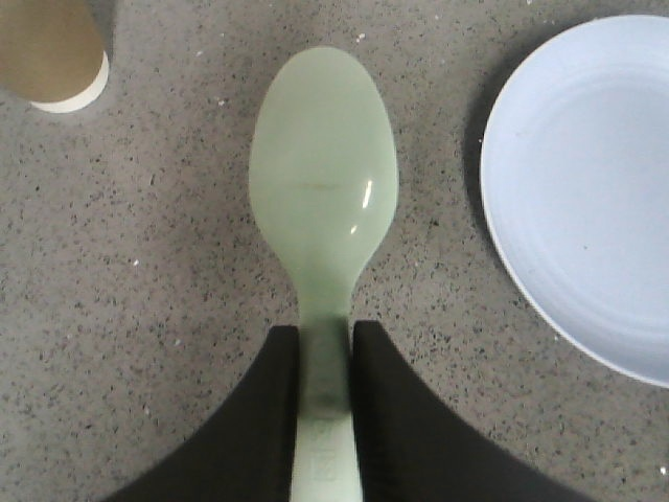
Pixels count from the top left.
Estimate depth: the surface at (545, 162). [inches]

12.7 in.

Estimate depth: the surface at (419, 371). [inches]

11.7 in.

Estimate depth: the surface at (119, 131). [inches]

12.8 in.

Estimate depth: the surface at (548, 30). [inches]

14.0 in.

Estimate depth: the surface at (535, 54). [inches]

12.7 in.

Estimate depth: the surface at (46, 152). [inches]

12.6 in.

